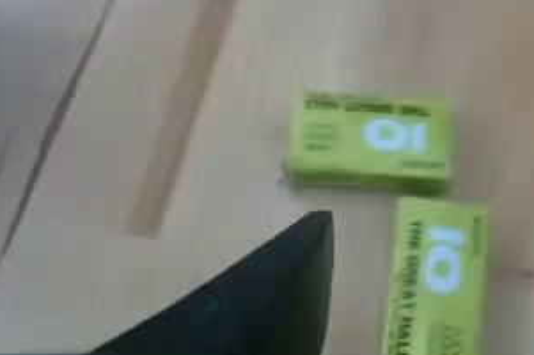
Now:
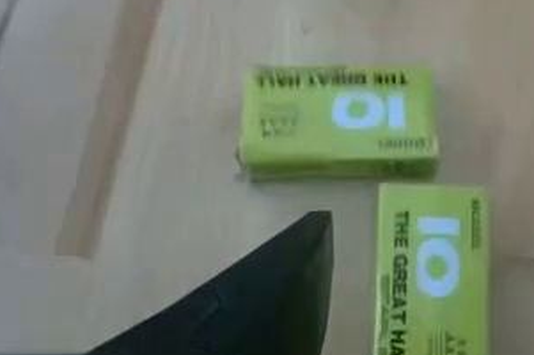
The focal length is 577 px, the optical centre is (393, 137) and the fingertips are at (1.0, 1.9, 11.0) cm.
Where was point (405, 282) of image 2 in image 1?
[414, 279]
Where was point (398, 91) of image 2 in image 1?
[420, 121]
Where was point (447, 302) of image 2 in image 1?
[449, 298]
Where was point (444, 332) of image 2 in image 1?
[443, 322]
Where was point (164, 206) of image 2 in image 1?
[217, 201]
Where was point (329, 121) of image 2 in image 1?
[362, 141]
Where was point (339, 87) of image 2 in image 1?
[371, 115]
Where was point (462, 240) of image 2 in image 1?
[464, 249]
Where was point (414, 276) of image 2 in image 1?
[423, 274]
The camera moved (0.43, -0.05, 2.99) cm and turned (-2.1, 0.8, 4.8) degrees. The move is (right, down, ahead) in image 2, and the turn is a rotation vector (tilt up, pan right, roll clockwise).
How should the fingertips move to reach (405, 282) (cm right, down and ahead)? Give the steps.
Same point in image 1: (414, 279)
Lens distortion: small
With the camera's turn undone = (414, 279) rotated by (2.1, -0.8, -4.8) degrees = (417, 255)
Shift in y = 255 - 282 = -27 px
Pixels from centre = 255 - 137 = 118 px
Depth = (focal length × move down - pixels from centre × move ahead) / shift = (577 × (-0.05) - 118 × 2.99) / (-27) = (-28.85 - 352.82) / (-27) = -381.67 / (-27) = 14.1 cm
Right of the camera = (x - centre x) × depth / focal length = (405 - 393) × 14.1 / 577 = 0.3 cm
Down from the camera = (y - centre y) × depth / focal length = (282 - 137) × 14.1 / 577 = 3.5 cm
From the fingertips = (right, down, depth) - fingertips = (0.3, 3.5, 14.1) - (1.0, 1.9, 11.0) = (-0.7, 1.6, 3.1) cm
Would closing now pinch that exact spot? no
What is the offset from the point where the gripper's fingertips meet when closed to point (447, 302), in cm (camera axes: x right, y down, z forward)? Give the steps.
Same point in image 1: (449, 298)
Lens distortion: small
With the camera's turn undone = (449, 298) rotated by (2.1, -0.8, -4.8) degrees = (453, 270)
Shift in y = 270 - 302 = -32 px
Pixels from centre = 270 - 137 = 133 px
Depth = (focal length × move down - pixels from centre × move ahead) / shift = (577 × (-0.05) - 133 × 2.99) / (-32) = (-28.85 - 397.67) / (-32) = -426.52 / (-32) = 13.3 cm
Right of the camera = (x - centre x) × depth / focal length = (447 - 393) × 13.3 / 577 = 1.2 cm
Down from the camera = (y - centre y) × depth / focal length = (302 - 137) × 13.3 / 577 = 3.8 cm
From the fingertips = (right, down, depth) - fingertips = (1.2, 3.8, 13.3) - (1.0, 1.9, 11.0) = (0.2, 1.9, 2.3) cm
Would closing now pinch that exact spot? no
